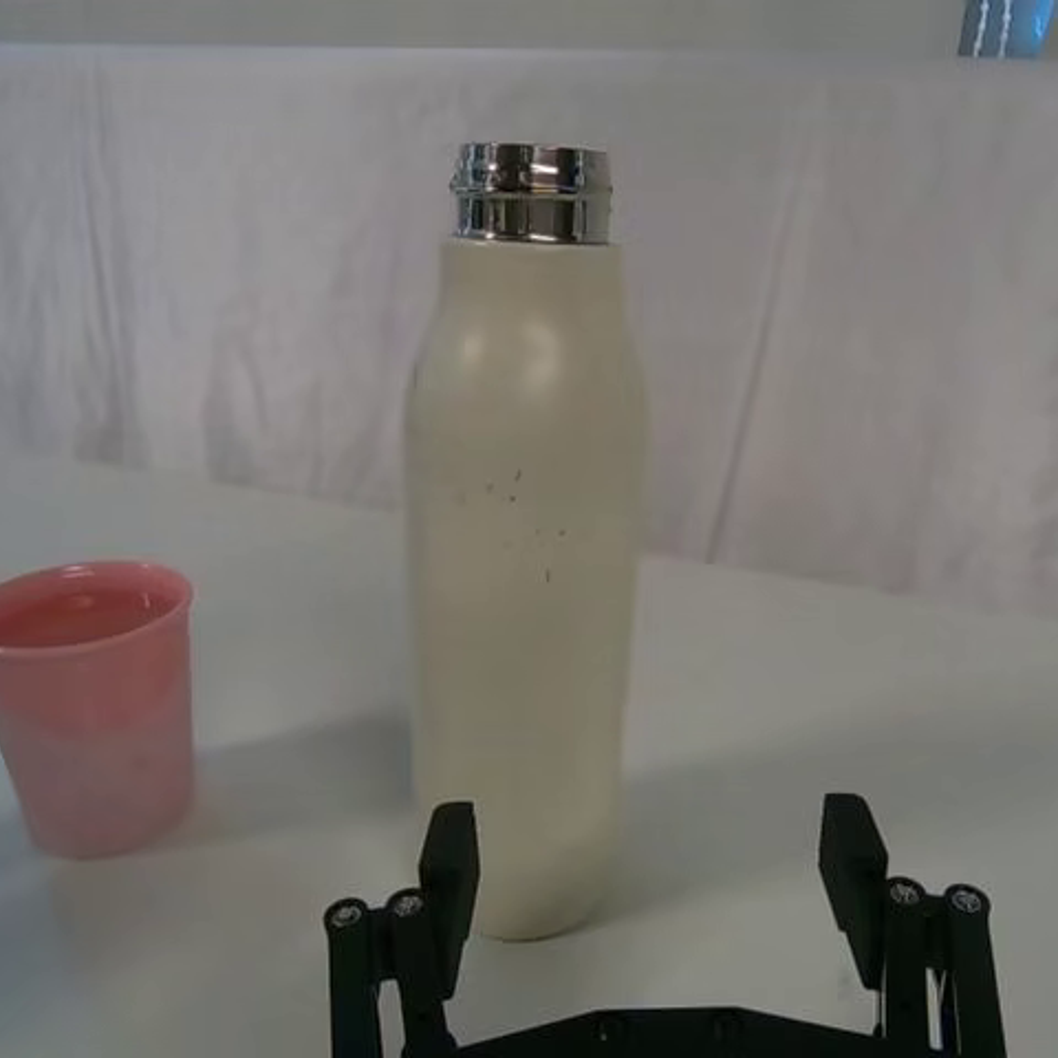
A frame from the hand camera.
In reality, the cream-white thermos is 2.5 inches wide.
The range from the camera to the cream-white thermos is 8.7 inches.
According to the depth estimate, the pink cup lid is 10.3 inches from the camera.
